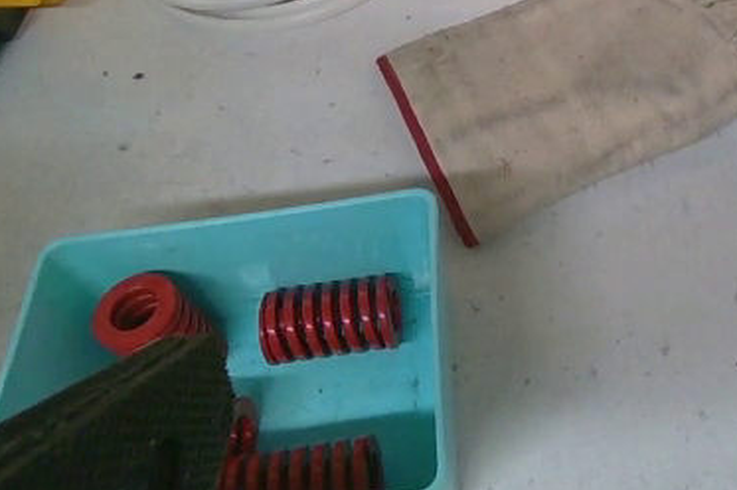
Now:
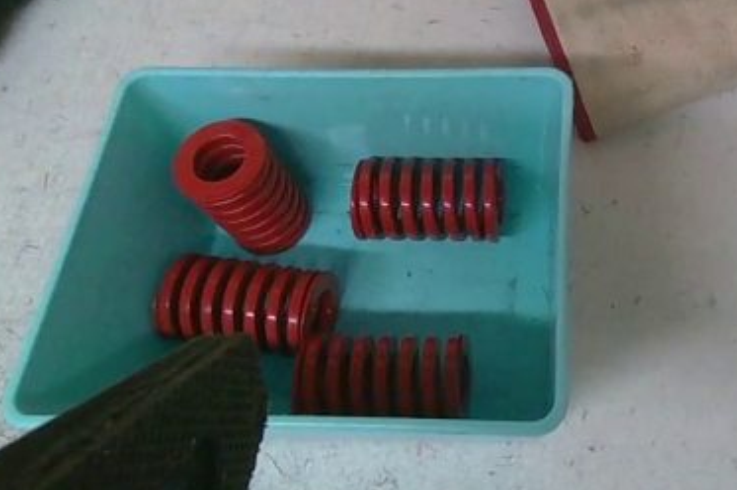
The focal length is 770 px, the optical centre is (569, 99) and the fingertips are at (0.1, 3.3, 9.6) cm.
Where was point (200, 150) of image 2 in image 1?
[116, 304]
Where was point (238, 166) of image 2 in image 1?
[152, 313]
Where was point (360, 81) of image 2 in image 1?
[261, 222]
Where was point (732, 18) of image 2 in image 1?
[584, 122]
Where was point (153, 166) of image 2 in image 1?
[72, 326]
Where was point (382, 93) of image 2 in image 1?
[281, 230]
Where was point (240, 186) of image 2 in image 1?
[155, 330]
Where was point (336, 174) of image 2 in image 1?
[246, 309]
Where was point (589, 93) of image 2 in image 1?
[468, 204]
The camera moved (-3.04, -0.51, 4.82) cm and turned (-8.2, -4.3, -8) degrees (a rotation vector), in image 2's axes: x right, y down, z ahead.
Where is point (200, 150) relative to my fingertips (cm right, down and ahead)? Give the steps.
Same point in image 1: (116, 304)
Lens distortion: small
With the camera's turn undone = (116, 304) rotated by (8.2, 4.3, 8) degrees = (184, 128)
Disparity in y = 128 - 150 = -22 px
Pixels from centre = 128 - 99 = 29 px
Depth = (focal length * move down - pixels from centre * move ahead) / disparity = (770 * (-0.51) - 29 * 4.82) / (-22) = (-392.7 - 139.78) / (-22) = -532.48 / (-22) = 24.2 cm
Right of the camera = (x - centre x) * depth / focal length = (200 - 569) * 24.2 / 770 = -11.6 cm
Down from the camera = (y - centre y) * depth / focal length = (150 - 99) * 24.2 / 770 = 1.6 cm
From the fingertips = (right, down, depth) - fingertips = (-11.6, 1.6, 24.2) - (0.1, 3.3, 9.6) = (-11.7, -1.7, 14.6) cm
Between the fingers? no
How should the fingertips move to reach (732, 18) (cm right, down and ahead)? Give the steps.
Same point in image 1: (584, 122)
Lens distortion: small
With the camera's turn undone = (584, 122) rotated by (8.2, 4.3, 8) degrees = (647, 18)
Disparity in x = 647 - 732 = -85 px
Pixels from centre = 647 - 569 = 78 px
Depth = (focal length * move right - pixels from centre * move ahead) / disparity = (770 * (-3.04) - 78 * 4.82) / (-85) = (-2340.8 - 375.96) / (-85) = -2716.76 / (-85) = 32.0 cm
Right of the camera = (x - centre x) * depth / focal length = (732 - 569) * 32.0 / 770 = 6.8 cm
Down from the camera = (y - centre y) * depth / focal length = (18 - 99) * 32.0 / 770 = -3.4 cm
From the fingertips = (right, down, depth) - fingertips = (6.8, -3.4, 32.0) - (0.1, 3.3, 9.6) = (6.7, -6.7, 22.4) cm
Between the fingers? no
